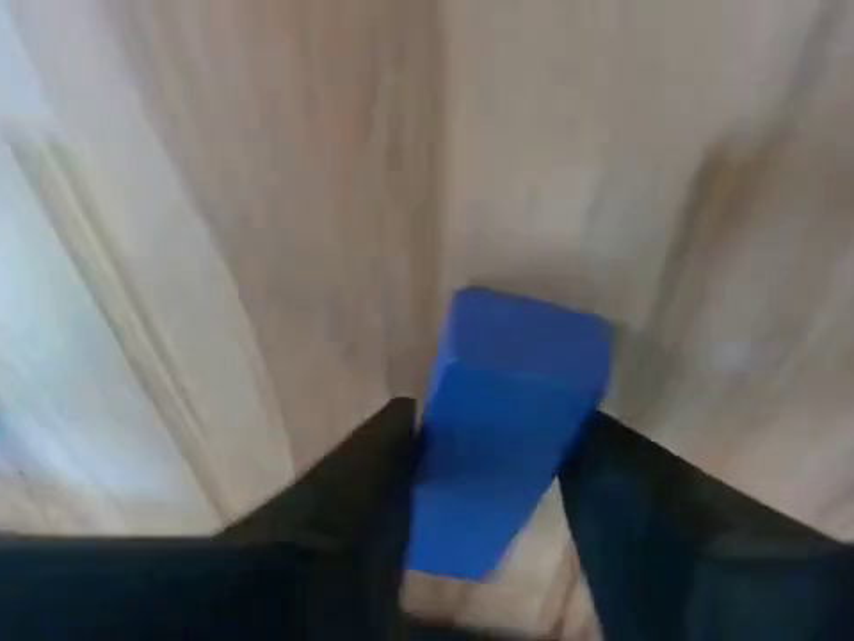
For the small solid-blue rectangular block, the width is 23 mm.
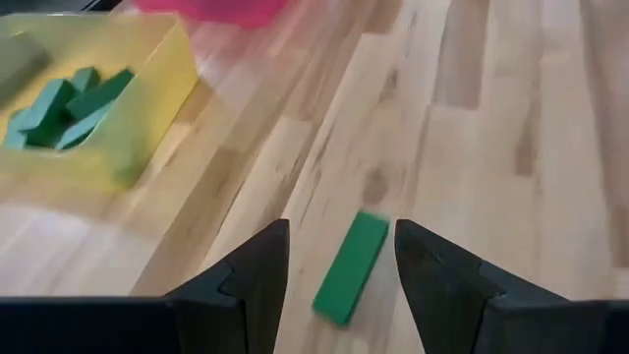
For the green block at 335,303, the width is 24 mm.
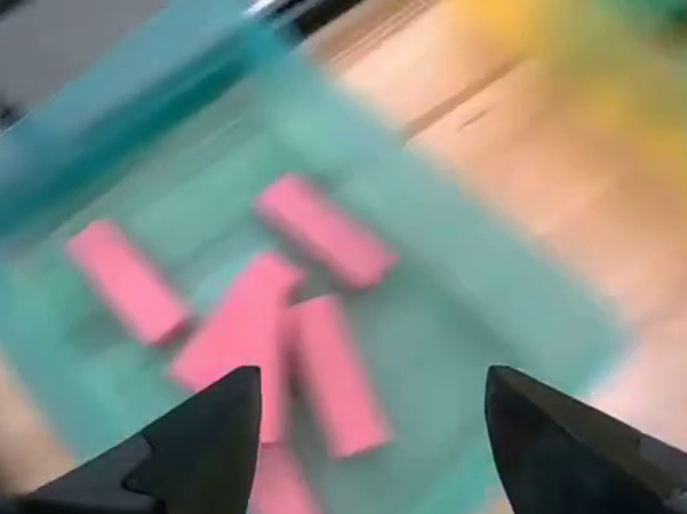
For the pink block at 339,243, the width is 28 mm.
